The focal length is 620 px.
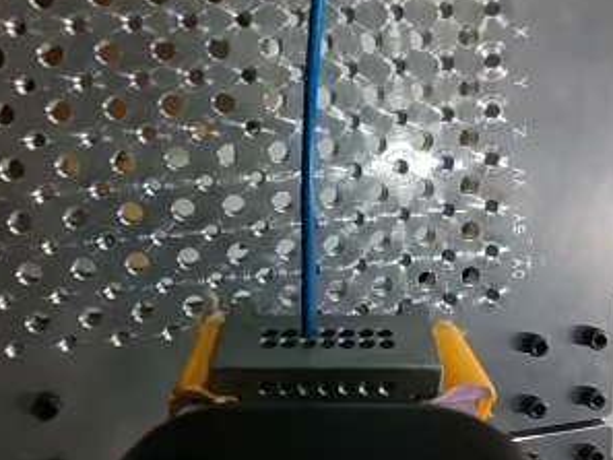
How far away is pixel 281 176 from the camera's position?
251 mm

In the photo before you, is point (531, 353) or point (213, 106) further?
point (531, 353)

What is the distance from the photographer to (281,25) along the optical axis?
0.24 metres

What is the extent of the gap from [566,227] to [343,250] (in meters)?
0.10

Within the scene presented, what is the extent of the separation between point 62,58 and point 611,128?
0.740ft

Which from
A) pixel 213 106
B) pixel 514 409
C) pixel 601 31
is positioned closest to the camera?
pixel 213 106

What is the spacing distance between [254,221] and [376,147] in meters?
0.06

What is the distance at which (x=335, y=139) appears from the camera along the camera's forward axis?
0.827 ft

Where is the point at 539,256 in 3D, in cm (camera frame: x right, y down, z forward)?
(10.4, 1.2, 27.5)

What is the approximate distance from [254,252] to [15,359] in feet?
0.34

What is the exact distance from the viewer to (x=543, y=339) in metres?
0.28

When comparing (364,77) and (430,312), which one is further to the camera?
(430,312)

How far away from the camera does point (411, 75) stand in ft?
0.83

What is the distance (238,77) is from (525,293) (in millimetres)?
156

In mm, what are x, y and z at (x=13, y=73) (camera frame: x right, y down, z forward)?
(-106, -57, 230)

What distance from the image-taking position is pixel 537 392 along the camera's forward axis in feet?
0.94

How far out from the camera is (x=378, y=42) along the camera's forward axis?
0.815ft

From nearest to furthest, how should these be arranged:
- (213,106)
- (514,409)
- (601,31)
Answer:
(213,106) < (601,31) < (514,409)

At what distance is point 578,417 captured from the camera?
292 mm

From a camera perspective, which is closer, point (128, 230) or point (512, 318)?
point (128, 230)

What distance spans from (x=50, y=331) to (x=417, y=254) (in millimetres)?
153

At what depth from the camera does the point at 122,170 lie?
0.24 metres

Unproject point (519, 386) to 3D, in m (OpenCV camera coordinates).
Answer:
(0.098, 0.073, 0.284)
